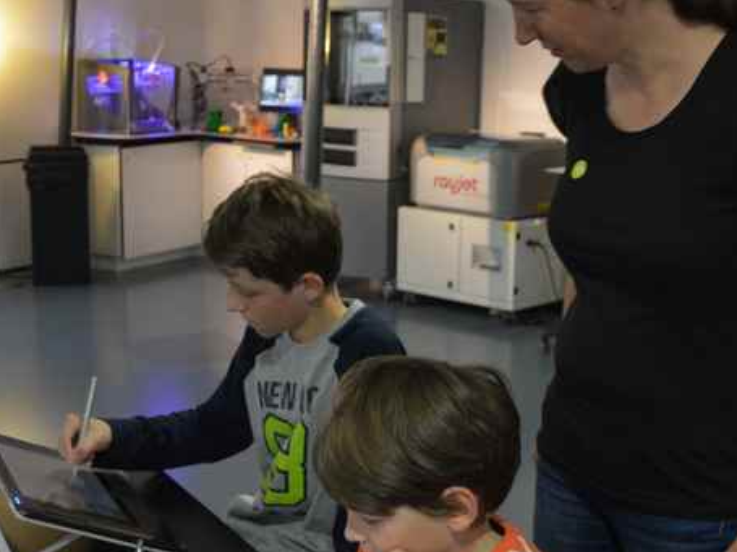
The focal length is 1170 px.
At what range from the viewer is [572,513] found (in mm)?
1563

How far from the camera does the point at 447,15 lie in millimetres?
7327

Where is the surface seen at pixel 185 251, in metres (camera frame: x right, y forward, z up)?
(-1.27, 8.49, 0.16)

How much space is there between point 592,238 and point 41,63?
694 centimetres

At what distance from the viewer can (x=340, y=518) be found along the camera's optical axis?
1.87m

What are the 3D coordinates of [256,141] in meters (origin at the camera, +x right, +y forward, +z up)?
(-0.72, 7.98, 0.89)

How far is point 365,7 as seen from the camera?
286 inches

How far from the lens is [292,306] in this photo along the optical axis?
76.9 inches

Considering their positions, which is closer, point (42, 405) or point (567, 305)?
point (567, 305)

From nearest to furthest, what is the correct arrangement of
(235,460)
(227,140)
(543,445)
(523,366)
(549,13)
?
(549,13) < (543,445) < (235,460) < (523,366) < (227,140)

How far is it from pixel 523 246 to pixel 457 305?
2.47ft

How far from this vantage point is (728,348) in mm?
1371

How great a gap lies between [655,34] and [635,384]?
425 mm

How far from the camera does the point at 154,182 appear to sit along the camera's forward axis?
808cm

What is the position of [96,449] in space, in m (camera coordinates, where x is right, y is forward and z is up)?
(-0.43, 1.95, -0.28)

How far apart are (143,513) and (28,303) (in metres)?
5.43

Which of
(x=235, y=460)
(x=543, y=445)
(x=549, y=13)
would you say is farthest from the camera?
(x=235, y=460)

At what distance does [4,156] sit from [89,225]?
0.66 meters

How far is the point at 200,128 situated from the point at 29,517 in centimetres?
754

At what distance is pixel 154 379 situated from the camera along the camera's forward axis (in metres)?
5.43

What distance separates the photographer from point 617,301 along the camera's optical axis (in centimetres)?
145
